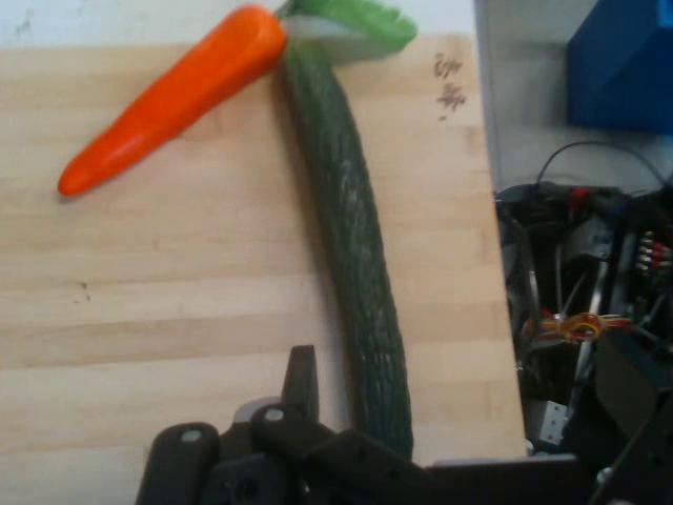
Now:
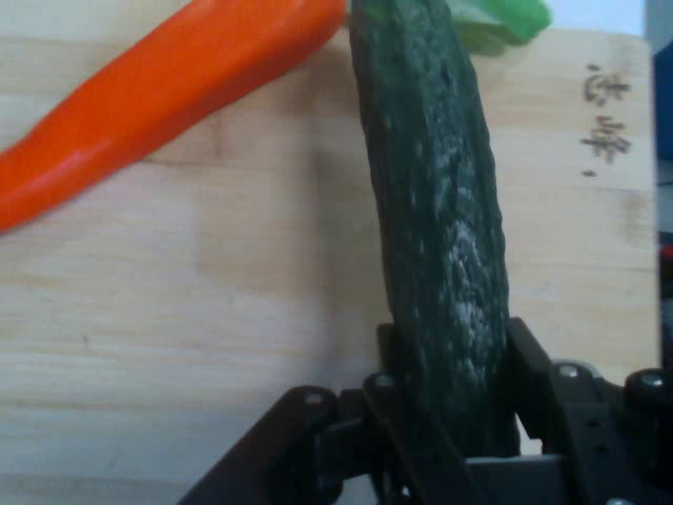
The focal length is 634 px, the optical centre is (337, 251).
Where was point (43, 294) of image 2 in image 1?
[126, 221]
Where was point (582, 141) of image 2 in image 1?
[436, 99]
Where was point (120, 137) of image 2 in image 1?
[162, 123]
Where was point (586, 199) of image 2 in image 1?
[442, 134]
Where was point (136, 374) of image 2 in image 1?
[185, 260]
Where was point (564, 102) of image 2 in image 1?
[424, 78]
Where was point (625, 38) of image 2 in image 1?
[457, 36]
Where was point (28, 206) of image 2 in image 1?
[115, 168]
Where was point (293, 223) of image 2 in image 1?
[268, 166]
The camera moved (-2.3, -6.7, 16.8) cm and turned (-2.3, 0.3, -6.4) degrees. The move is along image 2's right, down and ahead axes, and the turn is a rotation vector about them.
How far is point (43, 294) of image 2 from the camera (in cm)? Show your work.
In image 1: (126, 221)
Lens distortion: small
Corrected for the turn = (126, 221) rotated by (2.3, -0.3, 6.4) degrees = (128, 172)
Shift in y = 172 − 294 = -122 px
Pixels from centre = 172 − 251 = -79 px
Depth = (focal length × move down − pixels from centre × move ahead) / shift = (634 × (-6.7) − (-79) × 16.8) / (-122) = (-4247.8 − (-1327.2)) / (-122) = -2920.6 / (-122) = 23.9 cm
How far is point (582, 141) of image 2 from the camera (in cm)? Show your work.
In image 1: (436, 99)
Lens distortion: small
Corrected for the turn = (436, 99) rotated by (2.3, -0.3, 6.4) degrees = (451, 84)
Shift in x = 451 − 582 = -131 px
Pixels from centre = 451 − 337 = 114 px
Depth = (focal length × move right − pixels from centre × move ahead) / shift = (634 × (-2.3) − 114 × 16.8) / (-131) = (-1458.2 − 1915.2) / (-131) = -3373.4 / (-131) = 25.8 cm
